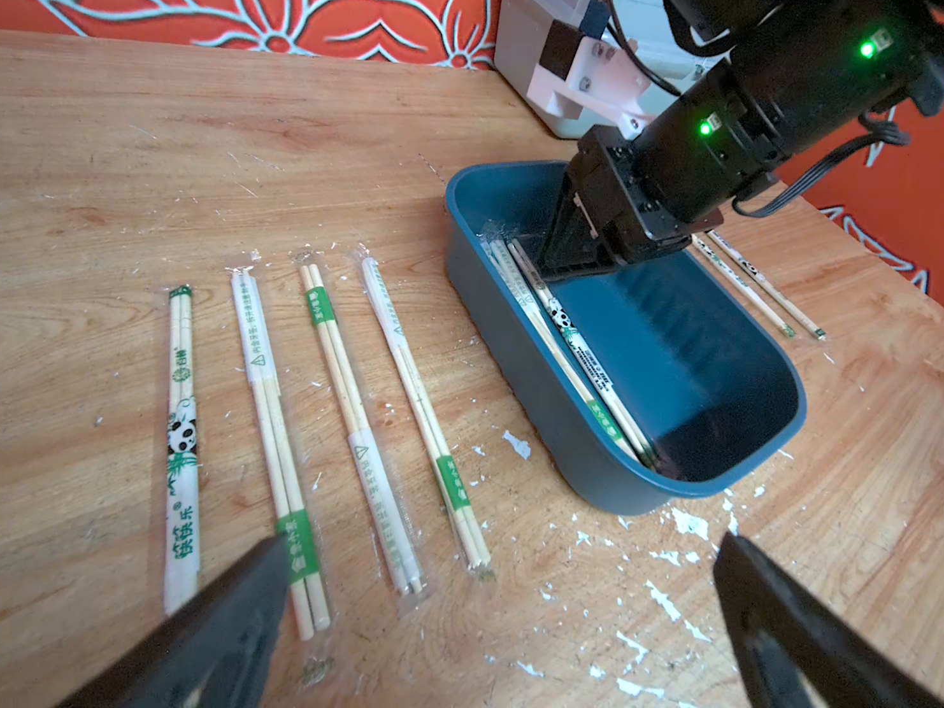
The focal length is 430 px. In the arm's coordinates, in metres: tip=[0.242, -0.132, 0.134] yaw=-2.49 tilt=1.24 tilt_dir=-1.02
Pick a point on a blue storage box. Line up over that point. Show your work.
Blue storage box: at (705, 377)
Where the gripper would land: (420, 648)
Offset right in the image ~ 0.186 m
Offset up in the image ~ 0.153 m
Image right, in the arm's axes = (cos(yaw), sin(yaw)) = (cos(-2.49), sin(-2.49)) = (-0.795, -0.606)
Image up, in the arm's axes = (-sin(yaw), cos(yaw)) = (0.606, -0.795)
Move = offset right * image right + offset up * image up = 0.186 * (-0.795, -0.606) + 0.153 * (0.606, -0.795) = (-0.055, -0.234) m
Goal = tip + move = (0.242, -0.132) + (-0.055, -0.234) = (0.187, -0.366) m
Distance to move = sqrt((-0.055)**2 + (-0.234)**2) = 0.240 m
Already lined up (within 0.02 m)? 0.240 >= 0.02, so no
